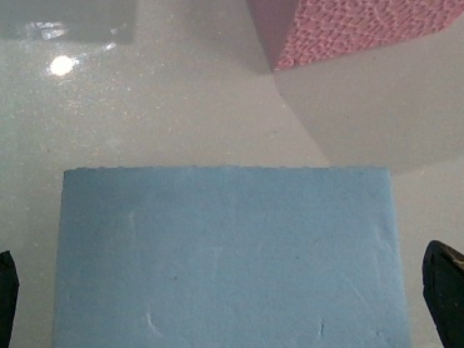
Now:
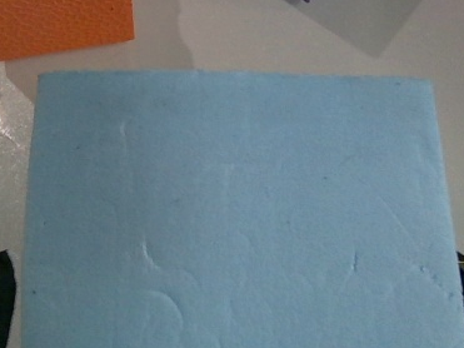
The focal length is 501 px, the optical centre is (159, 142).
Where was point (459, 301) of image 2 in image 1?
on the gripper
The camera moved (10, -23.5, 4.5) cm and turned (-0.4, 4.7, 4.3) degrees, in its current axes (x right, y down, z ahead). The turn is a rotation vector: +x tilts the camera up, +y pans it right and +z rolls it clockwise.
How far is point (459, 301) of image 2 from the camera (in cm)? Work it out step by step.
Same point in image 1: it moves with the camera, so can't triangulate
Depth by eye ≈ 6.8 cm
